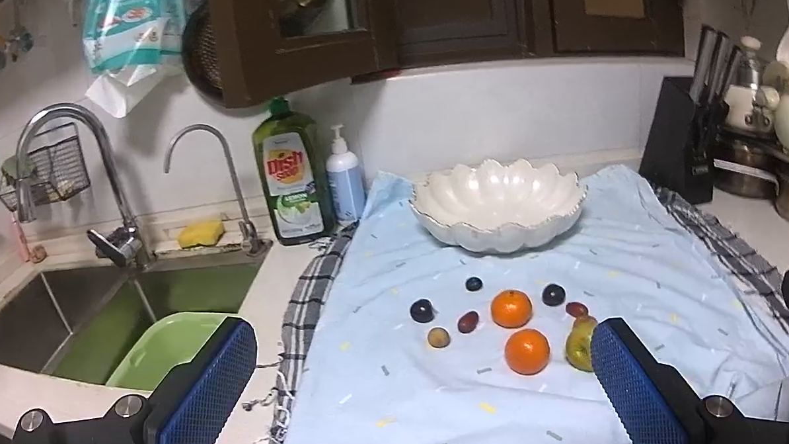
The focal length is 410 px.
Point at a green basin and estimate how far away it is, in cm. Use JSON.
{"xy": [176, 338], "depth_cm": 68.3}
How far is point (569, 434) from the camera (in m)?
0.286
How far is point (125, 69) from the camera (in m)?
0.561
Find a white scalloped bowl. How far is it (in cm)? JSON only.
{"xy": [495, 206], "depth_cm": 72.1}
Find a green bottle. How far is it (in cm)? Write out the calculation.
Location: (290, 165)
Endpoints: (260, 176), (323, 163)
Apparent size = sqrt((323 - 260)^2 + (176 - 163)^2) = 64 px
True size: about 10.9 cm
Depth = focal length * true size / apparent size = 410 * 10.9 / 64 = 69.8 cm
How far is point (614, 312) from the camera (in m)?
0.423
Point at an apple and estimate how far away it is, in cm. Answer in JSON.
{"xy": [577, 350], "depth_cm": 35.0}
